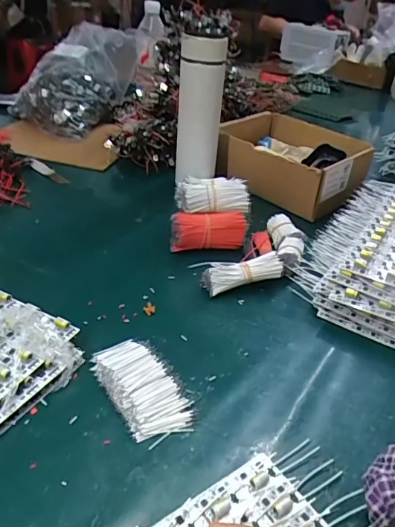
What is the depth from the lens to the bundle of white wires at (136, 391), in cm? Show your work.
Edges: (117, 344), (173, 433)
Real span parallel to the image plane ≈ 8.9 cm
Span in pixels = √((173 − 117)² + (433 − 344)²) = 105 px
Focal length ≈ 440 px
Depth = focal length × real span ÷ span in pixels = 440 × 8.9 ÷ 105 = 37.3 cm
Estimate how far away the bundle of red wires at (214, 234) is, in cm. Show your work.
Edges: (171, 231), (247, 230)
Real span parallel to the image plane ≈ 9.8 cm
Span in pixels = √((247 − 171)² + (231 − 230)²) = 76 px
Depth = focal length × real span ÷ span in pixels = 440 × 9.8 ÷ 76 = 56.7 cm
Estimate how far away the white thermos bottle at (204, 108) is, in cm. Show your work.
Edges: (205, 37), (195, 178)
Real span parallel to the image plane ≈ 22.2 cm
Span in pixels = √((205 − 195)² + (178 − 37)²) = 141 px
Depth = focal length × real span ÷ span in pixels = 440 × 22.2 ÷ 141 = 69.3 cm
